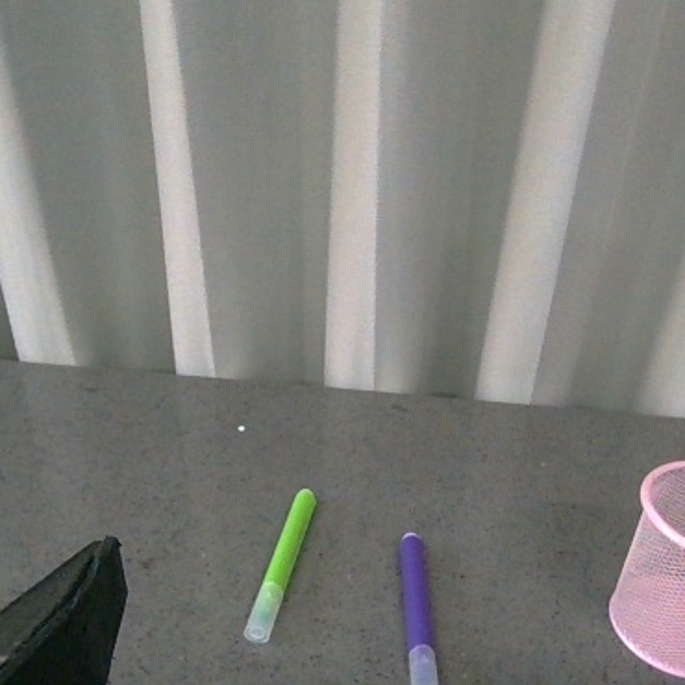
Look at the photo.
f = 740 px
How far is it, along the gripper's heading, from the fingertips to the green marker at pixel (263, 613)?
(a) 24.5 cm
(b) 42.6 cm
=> (a)
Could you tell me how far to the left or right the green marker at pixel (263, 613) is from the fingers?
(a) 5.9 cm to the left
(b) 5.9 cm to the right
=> (a)
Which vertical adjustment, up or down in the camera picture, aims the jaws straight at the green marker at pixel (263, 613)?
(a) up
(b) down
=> (b)
